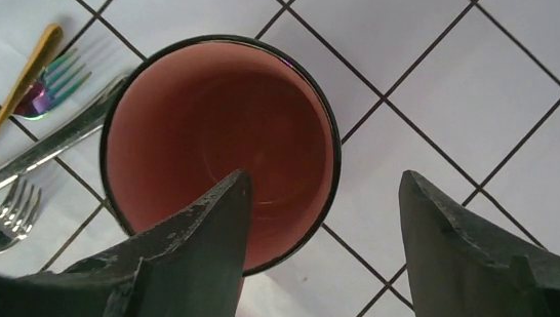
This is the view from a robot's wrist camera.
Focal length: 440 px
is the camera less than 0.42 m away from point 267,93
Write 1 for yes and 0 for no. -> 1
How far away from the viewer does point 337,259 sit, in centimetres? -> 27.7 cm
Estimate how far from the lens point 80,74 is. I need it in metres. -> 0.284 m
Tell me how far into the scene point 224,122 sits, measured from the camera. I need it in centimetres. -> 27.3 cm
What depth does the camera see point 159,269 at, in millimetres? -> 73 mm
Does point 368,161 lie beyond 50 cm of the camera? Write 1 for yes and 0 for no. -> 0
